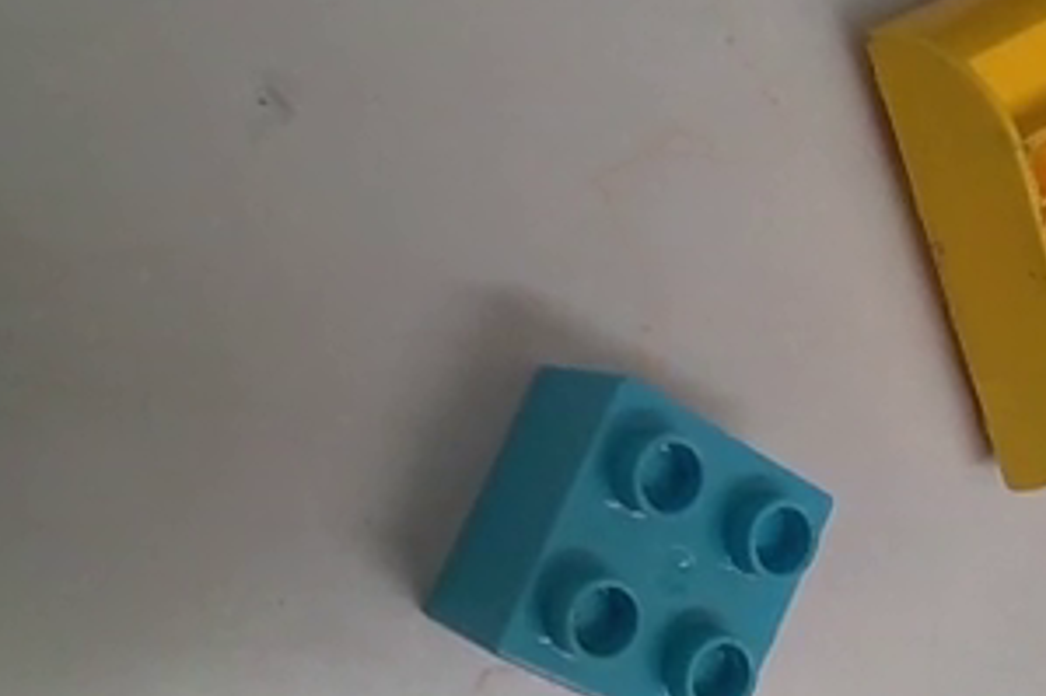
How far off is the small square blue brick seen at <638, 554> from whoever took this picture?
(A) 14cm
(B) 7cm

A

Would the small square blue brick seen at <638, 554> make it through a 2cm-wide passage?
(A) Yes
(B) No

B

